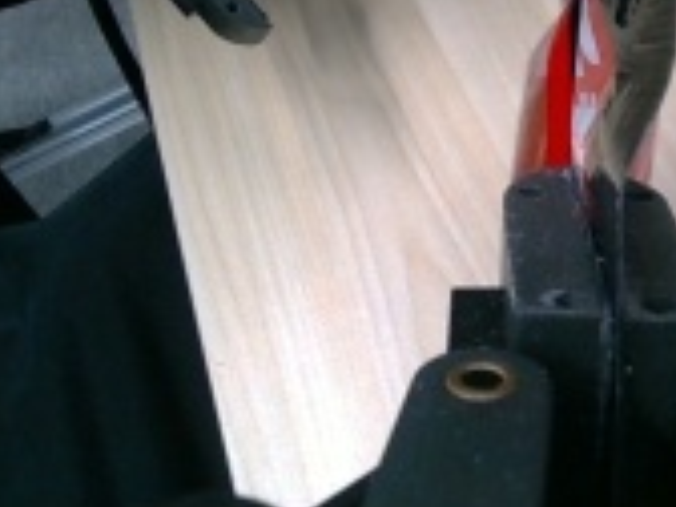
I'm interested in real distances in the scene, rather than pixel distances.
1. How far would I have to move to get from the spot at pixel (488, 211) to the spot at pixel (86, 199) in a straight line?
19.0 cm
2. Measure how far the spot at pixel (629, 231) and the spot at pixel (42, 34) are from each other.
167.3 cm
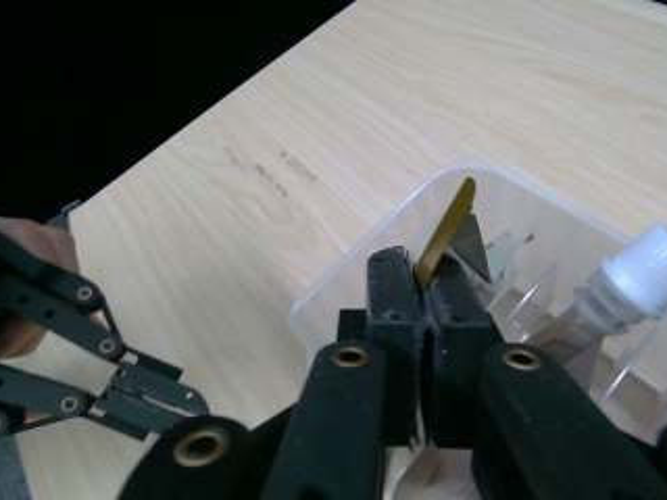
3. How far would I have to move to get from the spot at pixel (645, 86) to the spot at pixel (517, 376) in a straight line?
35.8 cm
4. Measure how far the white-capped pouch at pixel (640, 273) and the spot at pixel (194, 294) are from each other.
30.8 cm
